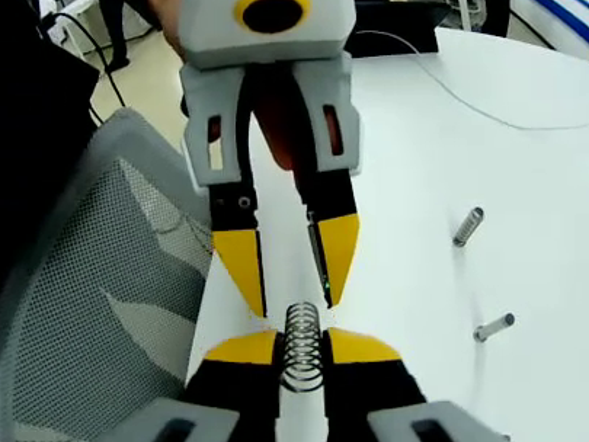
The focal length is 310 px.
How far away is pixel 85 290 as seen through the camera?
0.225 metres

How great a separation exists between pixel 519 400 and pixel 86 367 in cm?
39.9

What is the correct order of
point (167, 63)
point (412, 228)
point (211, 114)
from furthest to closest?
point (167, 63) → point (412, 228) → point (211, 114)

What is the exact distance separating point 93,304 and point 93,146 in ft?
0.474

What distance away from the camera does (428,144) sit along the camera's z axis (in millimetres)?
373

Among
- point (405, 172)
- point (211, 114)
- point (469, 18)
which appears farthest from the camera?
point (469, 18)

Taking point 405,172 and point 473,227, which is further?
point 405,172

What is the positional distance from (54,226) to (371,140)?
0.376m

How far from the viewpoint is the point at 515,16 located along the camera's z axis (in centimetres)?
222.0

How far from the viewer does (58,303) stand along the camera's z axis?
201 millimetres

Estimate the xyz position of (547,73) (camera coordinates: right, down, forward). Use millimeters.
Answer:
(581, -318, 457)

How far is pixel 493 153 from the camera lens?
353 millimetres

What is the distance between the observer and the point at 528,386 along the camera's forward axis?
20.0 cm

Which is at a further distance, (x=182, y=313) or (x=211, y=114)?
(x=182, y=313)

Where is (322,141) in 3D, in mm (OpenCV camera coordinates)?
(13, -37, 139)

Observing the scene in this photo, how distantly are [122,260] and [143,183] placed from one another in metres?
0.081

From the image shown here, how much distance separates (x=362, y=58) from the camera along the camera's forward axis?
1.655 feet

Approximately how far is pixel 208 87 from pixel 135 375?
0.277 meters

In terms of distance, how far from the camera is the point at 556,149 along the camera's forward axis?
344 mm

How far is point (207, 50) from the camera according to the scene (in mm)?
109

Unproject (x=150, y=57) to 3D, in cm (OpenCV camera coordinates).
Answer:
(-134.2, -145.6, 228.5)

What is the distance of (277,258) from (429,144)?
0.820 feet

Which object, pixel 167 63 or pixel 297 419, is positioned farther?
pixel 167 63
